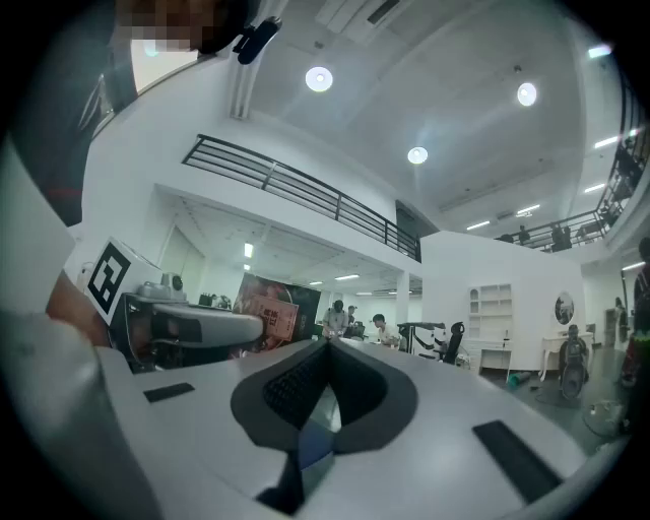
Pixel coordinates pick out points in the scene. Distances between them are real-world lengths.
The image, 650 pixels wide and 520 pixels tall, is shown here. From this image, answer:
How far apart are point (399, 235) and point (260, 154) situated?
175.26 inches

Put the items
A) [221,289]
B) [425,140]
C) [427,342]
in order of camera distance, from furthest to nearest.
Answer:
1. [221,289]
2. [425,140]
3. [427,342]

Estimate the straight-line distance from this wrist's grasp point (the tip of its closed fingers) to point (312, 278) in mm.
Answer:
6785

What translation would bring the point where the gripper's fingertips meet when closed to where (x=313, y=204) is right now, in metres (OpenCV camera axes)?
(-0.328, -1.306, 3.216)

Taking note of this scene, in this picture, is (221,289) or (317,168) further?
(221,289)

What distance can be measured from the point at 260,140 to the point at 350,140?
2.730 metres

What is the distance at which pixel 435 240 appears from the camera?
4.475m

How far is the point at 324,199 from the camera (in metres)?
3.405

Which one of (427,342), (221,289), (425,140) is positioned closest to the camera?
(427,342)

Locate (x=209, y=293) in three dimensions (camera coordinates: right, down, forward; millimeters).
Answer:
(-5015, 1388, 5478)

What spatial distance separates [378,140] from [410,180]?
222.1 cm

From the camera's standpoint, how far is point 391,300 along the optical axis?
7.575m

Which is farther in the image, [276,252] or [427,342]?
[276,252]

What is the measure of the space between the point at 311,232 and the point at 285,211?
61.7cm

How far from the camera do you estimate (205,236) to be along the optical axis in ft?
13.083

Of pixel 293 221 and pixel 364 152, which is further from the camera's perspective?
pixel 364 152

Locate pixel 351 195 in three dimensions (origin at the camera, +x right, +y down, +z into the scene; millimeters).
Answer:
(659, -1802, 4045)

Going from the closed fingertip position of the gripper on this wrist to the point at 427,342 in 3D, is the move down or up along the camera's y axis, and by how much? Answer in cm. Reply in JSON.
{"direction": "down", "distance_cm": 172.8}

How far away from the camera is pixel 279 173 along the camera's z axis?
9.540ft

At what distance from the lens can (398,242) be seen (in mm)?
4754

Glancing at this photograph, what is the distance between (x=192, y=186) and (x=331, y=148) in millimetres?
3733

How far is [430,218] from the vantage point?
600.5 centimetres

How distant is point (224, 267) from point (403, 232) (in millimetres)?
7241

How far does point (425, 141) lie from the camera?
3.813 metres

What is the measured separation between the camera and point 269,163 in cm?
298.2

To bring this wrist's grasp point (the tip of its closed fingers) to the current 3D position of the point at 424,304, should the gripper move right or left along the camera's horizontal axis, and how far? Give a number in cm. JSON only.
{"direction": "right", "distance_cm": 299.1}

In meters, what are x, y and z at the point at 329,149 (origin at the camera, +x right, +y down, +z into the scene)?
(0.040, -3.272, 3.962)
